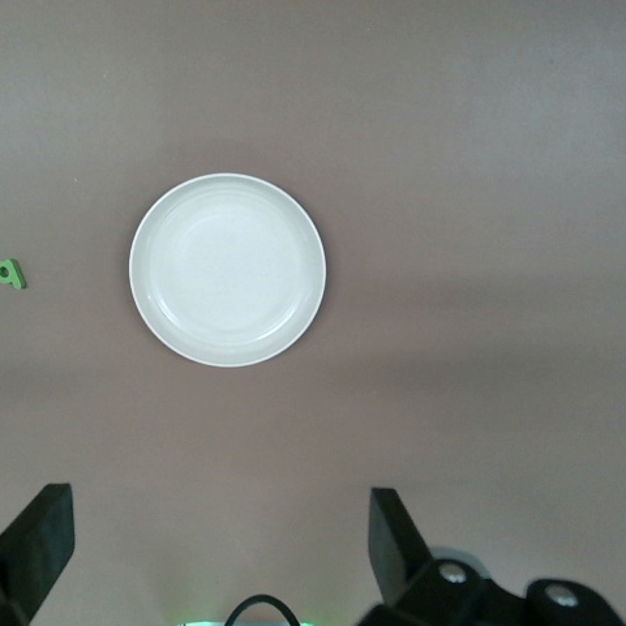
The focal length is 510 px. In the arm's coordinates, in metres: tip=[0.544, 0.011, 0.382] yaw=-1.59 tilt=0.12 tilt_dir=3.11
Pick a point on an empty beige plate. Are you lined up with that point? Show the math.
Empty beige plate: pixel (227, 270)
Where the gripper would land: (245, 287)
Error right in the picture ≈ -0.018 m
Error up in the picture ≈ 0.018 m
Picture right, in the arm's axes = (cos(yaw), sin(yaw)) = (cos(-1.59), sin(-1.59)) = (-0.019, -1.000)
Picture up, in the arm's axes = (-sin(yaw), cos(yaw)) = (1.000, -0.019)
Move = error right × picture right + error up × picture up = -0.018 × (-0.019, -1.000) + 0.018 × (1.000, -0.019) = (0.018, 0.018) m
Target = tip + move = (0.544, 0.011) + (0.018, 0.018) = (0.562, 0.029) m
Length of the move = √(0.018² + 0.018²) = 0.025 m
Lined up (within 0.02 m)? 0.025 ≥ 0.02, so no
